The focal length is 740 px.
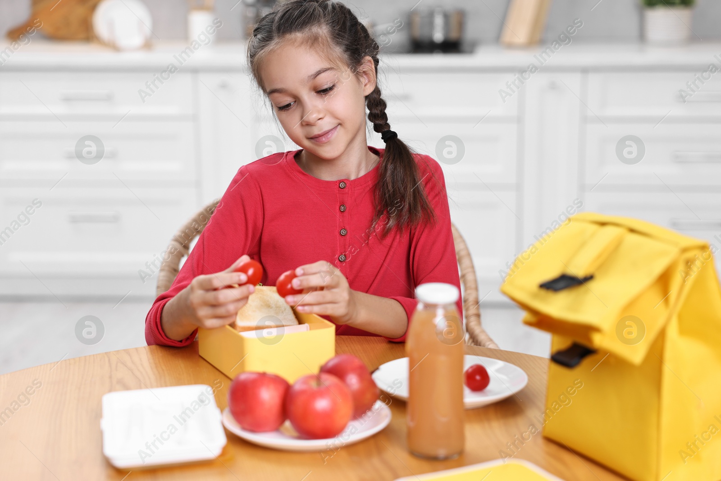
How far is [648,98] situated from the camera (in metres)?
2.63

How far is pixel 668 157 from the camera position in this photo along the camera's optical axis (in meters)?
2.66

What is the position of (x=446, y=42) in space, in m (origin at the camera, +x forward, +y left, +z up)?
(2.93, -0.34, 0.79)

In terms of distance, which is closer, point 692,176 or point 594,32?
point 692,176

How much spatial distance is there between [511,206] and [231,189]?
1.60 meters

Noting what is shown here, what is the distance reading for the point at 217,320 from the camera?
923 millimetres

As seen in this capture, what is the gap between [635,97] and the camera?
8.63 feet

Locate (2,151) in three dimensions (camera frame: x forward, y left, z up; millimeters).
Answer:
(2799, 1354, 338)

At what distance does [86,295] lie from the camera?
296cm

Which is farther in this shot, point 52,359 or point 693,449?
point 52,359

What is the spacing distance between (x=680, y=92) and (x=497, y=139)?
651 millimetres

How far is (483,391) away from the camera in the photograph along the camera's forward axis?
0.87m

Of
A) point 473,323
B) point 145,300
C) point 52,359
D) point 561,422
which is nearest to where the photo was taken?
point 561,422

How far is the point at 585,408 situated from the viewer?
2.39 feet

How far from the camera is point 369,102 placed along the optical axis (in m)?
1.41

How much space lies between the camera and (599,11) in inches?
123

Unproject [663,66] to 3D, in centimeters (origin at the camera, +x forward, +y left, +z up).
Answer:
(259, -106, 61)

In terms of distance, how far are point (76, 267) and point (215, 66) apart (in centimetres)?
96

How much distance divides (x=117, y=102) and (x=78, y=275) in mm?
701

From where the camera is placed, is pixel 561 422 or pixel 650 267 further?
pixel 561 422

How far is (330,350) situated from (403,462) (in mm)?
198

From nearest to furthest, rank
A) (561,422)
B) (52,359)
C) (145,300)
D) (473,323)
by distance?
(561,422) → (473,323) → (52,359) → (145,300)

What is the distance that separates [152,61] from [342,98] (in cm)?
167
